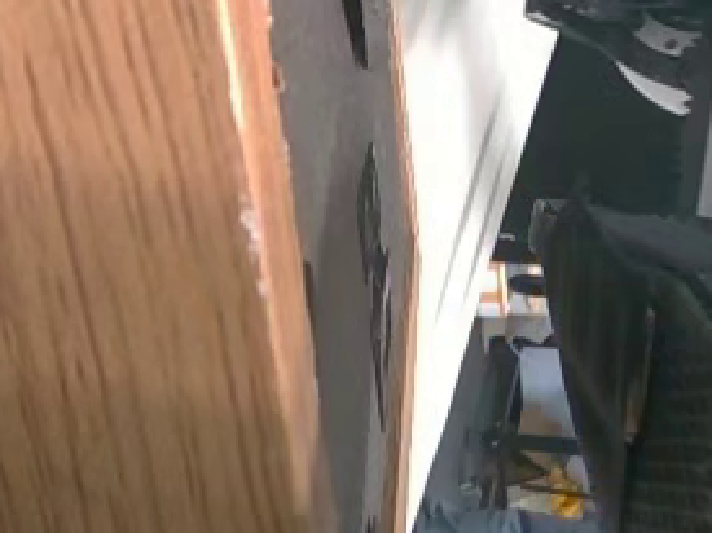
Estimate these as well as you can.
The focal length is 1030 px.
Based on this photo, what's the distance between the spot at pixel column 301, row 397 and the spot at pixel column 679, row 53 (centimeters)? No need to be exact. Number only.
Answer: 17
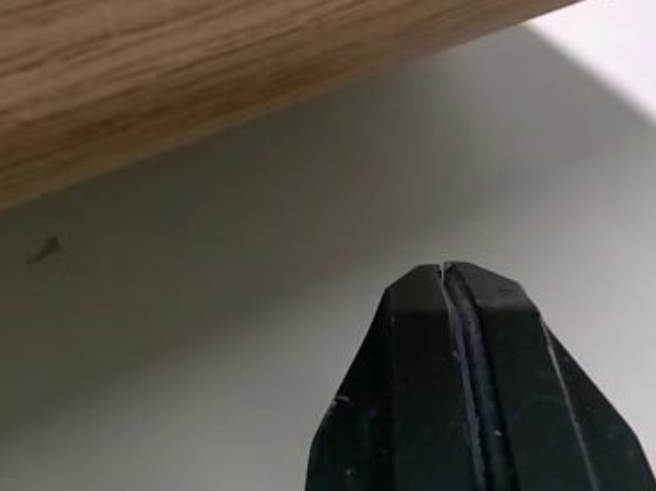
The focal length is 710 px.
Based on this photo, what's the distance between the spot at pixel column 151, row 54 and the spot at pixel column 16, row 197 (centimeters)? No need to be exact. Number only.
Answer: 2
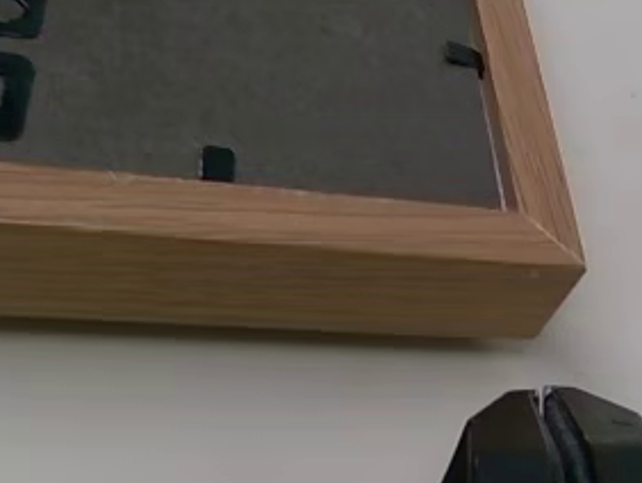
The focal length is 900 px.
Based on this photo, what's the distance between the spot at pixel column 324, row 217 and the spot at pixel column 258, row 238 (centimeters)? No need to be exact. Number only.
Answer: 1
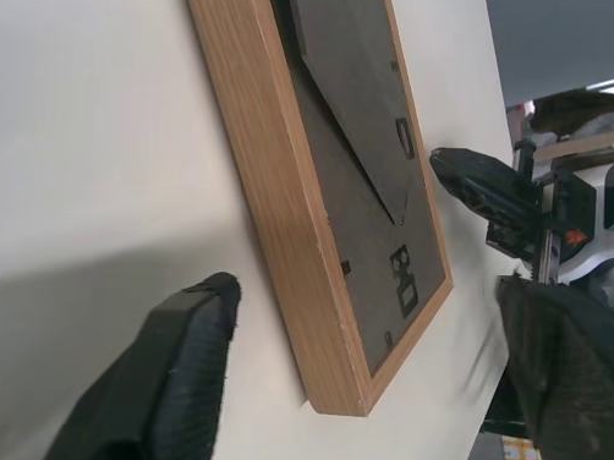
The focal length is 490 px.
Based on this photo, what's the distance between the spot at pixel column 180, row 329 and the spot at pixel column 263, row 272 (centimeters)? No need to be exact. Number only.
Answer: 8
